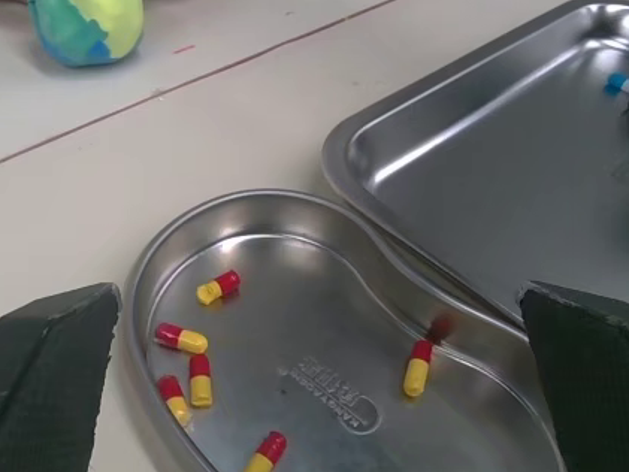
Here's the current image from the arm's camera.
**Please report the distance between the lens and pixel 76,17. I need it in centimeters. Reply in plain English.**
The range from the camera to pixel 76,17 is 31.3 centimeters.

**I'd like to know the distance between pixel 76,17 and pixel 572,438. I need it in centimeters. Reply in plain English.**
Measured in 3D, the distance from pixel 76,17 to pixel 572,438 is 31.8 centimeters.

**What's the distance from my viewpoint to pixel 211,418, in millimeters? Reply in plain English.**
Seen from the camera, pixel 211,418 lies at a depth of 197 millimeters.

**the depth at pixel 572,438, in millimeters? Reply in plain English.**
The z-distance from the camera to pixel 572,438 is 86 millimeters.

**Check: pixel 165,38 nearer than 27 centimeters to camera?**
no

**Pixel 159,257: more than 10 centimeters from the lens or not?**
yes

